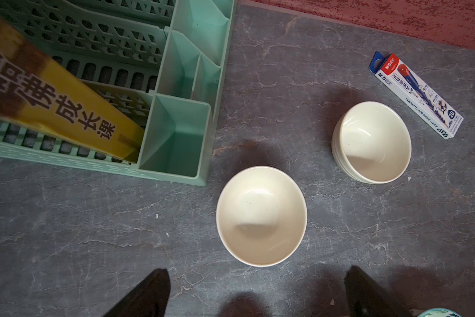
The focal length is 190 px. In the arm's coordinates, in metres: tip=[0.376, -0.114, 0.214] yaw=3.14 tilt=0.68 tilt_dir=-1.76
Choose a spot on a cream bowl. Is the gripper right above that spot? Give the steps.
Cream bowl: at (261, 207)
Spot straight below the gripper: (238, 233)
Error right in the image: about 0.036 m
Error up in the image: about 0.033 m
Image right, in the arm's axes = (cos(yaw), sin(yaw)) = (cos(3.14), sin(3.14)) = (-1.000, 0.002)
Image up, in the arm's axes = (-sin(yaw), cos(yaw)) = (-0.002, -1.000)
Move = error right * image right + error up * image up = 0.036 * (-1.000, 0.002) + 0.033 * (-0.002, -1.000) = (-0.036, -0.033) m
Goal = tip + move = (0.376, -0.114) + (-0.036, -0.033) = (0.340, -0.147) m
Distance to move = sqrt((-0.036)^2 + (-0.033)^2) = 0.049 m
Lined up (within 0.02 m)? 0.049 >= 0.02, so no
